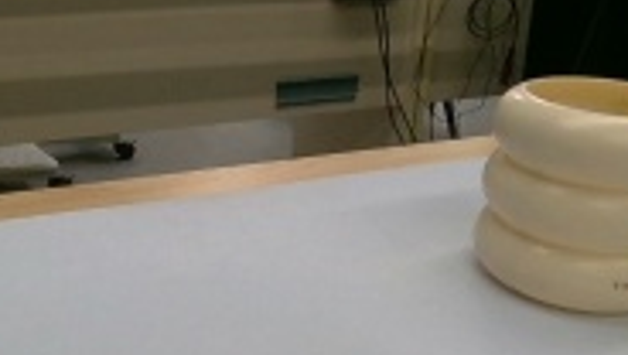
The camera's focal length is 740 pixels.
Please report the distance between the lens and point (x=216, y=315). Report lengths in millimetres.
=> Point (x=216, y=315) sits about 354 mm away.
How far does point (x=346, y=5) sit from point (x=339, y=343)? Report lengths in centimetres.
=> approx 139.6 cm
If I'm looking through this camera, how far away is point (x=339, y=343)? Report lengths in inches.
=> About 13.5 in from the camera.
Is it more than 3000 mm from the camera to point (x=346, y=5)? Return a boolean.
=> false
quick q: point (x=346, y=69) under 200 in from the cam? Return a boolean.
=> true
